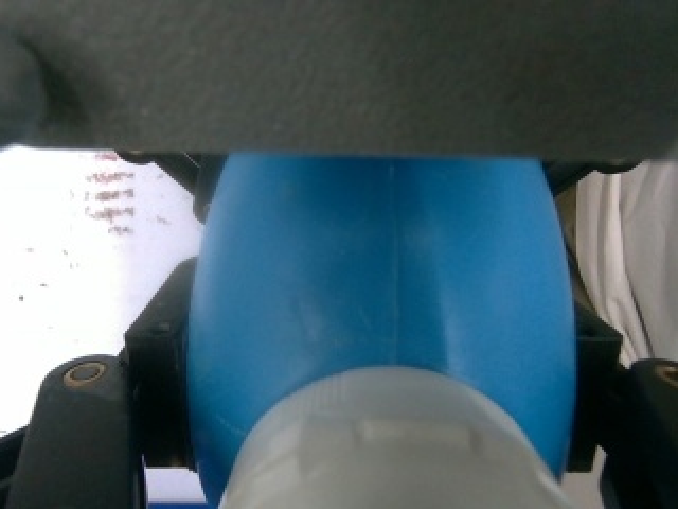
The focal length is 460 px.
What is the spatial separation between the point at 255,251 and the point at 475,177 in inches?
1.40

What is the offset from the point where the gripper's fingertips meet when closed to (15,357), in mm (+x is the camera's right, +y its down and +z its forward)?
(-211, 59, 168)

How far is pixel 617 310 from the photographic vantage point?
1.246 feet

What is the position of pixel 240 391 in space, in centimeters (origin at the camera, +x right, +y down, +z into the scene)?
(-1.5, 2.0, 6.8)

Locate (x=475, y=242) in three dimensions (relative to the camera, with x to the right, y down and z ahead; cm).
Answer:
(2.0, -0.2, 7.0)

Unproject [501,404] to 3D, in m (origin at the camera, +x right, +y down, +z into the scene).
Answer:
(0.023, 0.022, 0.068)

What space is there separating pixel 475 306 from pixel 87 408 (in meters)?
0.058

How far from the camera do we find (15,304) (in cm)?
27.6

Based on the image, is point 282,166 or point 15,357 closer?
point 282,166

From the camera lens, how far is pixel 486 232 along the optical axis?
7.1 centimetres

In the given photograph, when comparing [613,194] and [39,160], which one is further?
[613,194]

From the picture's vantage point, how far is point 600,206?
375 mm

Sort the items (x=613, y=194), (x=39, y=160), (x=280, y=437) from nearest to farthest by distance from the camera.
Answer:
(x=280, y=437) → (x=39, y=160) → (x=613, y=194)

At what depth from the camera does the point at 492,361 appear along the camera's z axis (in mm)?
69

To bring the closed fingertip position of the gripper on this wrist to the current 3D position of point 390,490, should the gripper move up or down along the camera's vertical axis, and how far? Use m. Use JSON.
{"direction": "down", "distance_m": 0.016}

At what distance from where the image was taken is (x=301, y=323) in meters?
0.067

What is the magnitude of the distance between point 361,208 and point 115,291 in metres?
0.260

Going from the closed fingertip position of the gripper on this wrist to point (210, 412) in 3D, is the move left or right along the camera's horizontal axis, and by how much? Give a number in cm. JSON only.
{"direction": "left", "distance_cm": 2.1}

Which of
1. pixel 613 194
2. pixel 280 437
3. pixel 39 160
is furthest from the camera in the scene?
pixel 613 194

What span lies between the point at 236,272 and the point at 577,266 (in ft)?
1.326

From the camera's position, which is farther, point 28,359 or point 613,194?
point 613,194

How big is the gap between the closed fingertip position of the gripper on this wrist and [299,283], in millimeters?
47

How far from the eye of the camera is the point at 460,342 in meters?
0.068

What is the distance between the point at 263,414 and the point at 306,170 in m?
0.036

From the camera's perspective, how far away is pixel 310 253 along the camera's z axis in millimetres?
68

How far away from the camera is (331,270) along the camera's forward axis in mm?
67
